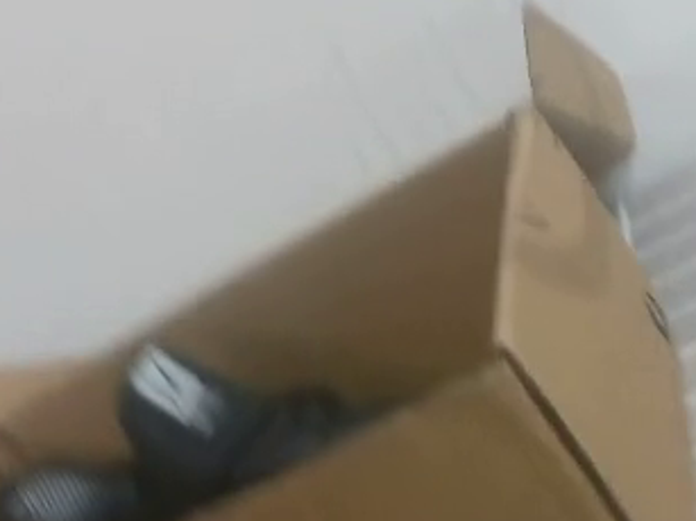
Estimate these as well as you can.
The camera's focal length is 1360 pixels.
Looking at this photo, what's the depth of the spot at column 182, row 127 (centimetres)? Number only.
78.3
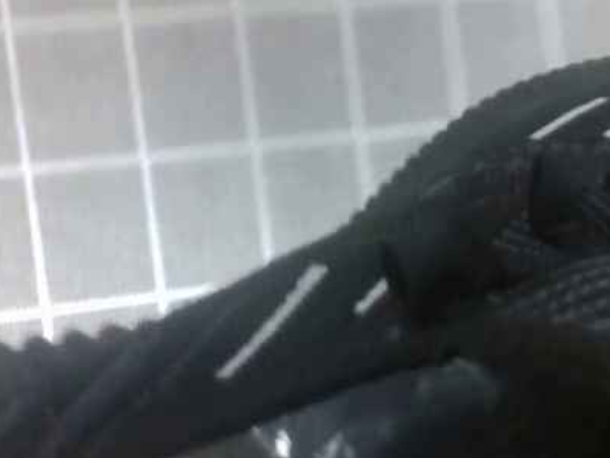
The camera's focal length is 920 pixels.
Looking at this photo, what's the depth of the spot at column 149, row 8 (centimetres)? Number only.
33.0
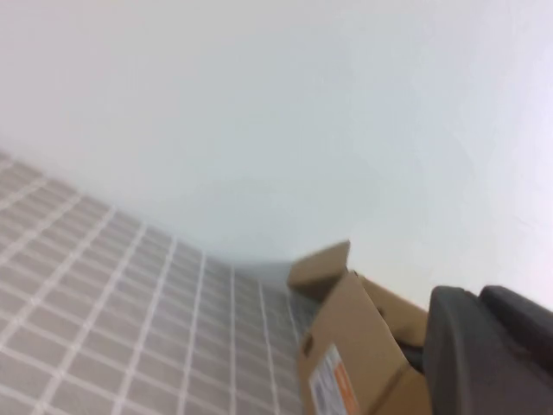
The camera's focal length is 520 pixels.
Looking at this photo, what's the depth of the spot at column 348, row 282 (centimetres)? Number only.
59.4
